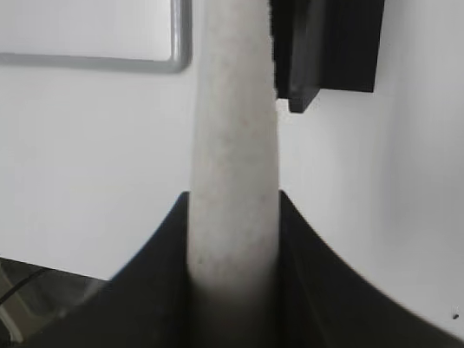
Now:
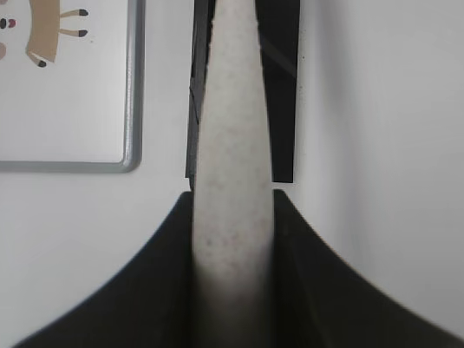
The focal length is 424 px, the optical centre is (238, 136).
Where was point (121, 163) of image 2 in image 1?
[170, 62]
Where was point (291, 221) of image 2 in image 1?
on the gripper
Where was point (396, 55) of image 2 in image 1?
out of view
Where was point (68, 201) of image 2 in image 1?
[116, 105]
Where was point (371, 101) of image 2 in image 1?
out of view
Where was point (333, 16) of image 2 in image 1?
out of view
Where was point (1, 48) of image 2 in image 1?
out of view
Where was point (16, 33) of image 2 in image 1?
out of view
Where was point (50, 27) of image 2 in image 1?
out of view
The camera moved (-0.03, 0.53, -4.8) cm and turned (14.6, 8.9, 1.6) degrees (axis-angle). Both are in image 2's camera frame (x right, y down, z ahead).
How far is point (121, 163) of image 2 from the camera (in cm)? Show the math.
In image 1: (170, 62)
Lens distortion: small
With the camera's turn undone = (170, 62) rotated by (-14.6, -8.9, -1.6) degrees = (100, 173)
Shift in x = 100 - 121 = -21 px
Pixels from centre = 100 - 238 = -138 px
Depth = (focal length · move right - pixels from centre · move ahead) / shift = (424 · (-0.03) - (-138) · (-4.8)) / (-21) = (-12.72 - 662.4) / (-21) = -675.12 / (-21) = 32.1 cm
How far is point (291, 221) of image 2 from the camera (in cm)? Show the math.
In image 1: it moves with the camera, so can't triangulate
Depth ≈ 9.7 cm
